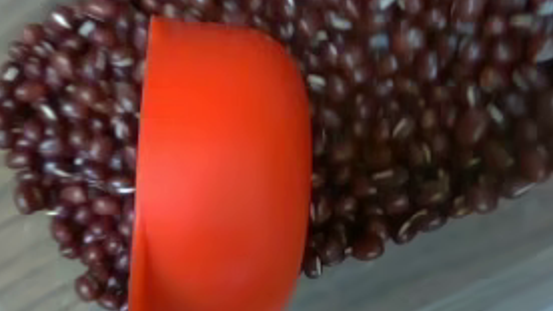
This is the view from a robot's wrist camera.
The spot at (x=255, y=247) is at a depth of 4in.
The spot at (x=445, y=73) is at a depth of 6in.
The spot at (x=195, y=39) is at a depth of 4in.
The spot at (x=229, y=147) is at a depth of 4in.
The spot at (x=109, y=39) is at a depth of 6in.
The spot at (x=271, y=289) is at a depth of 4in.
